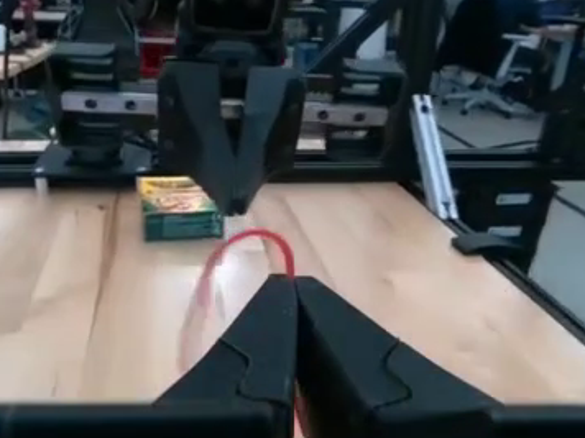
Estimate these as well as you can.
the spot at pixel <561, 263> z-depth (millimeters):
2366
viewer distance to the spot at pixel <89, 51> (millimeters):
487
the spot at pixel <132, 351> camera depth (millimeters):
332
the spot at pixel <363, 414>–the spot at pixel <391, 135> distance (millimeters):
608
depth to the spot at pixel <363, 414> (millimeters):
61
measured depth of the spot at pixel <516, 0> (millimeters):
4100
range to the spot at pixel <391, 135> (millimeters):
647
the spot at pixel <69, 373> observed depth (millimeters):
308
